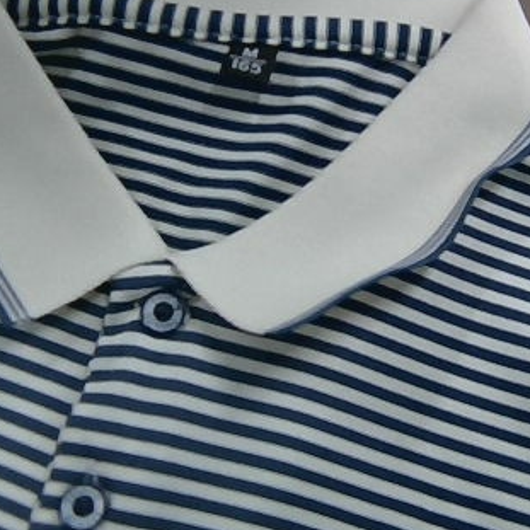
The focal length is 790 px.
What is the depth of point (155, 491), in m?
0.188
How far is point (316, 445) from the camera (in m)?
0.196
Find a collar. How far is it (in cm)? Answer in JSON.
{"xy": [43, 218], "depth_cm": 20.8}
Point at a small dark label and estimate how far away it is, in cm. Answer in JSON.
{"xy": [247, 63], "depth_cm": 22.7}
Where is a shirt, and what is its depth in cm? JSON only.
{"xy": [263, 338], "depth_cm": 20.4}
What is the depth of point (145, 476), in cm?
18.9
